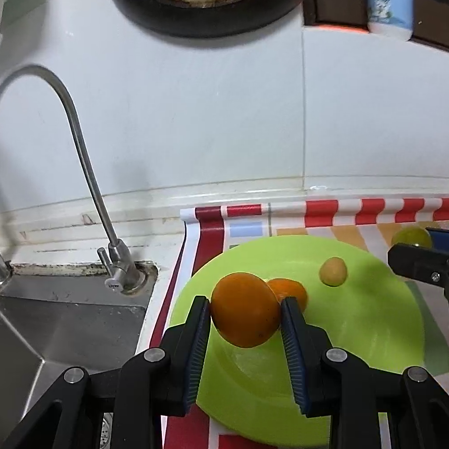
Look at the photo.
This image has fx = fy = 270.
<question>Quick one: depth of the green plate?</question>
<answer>Approximately 22.3 centimeters.</answer>
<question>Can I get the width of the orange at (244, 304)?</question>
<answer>Approximately 3.0 centimeters.</answer>
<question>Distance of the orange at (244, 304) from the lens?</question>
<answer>Approximately 11.2 centimeters.</answer>
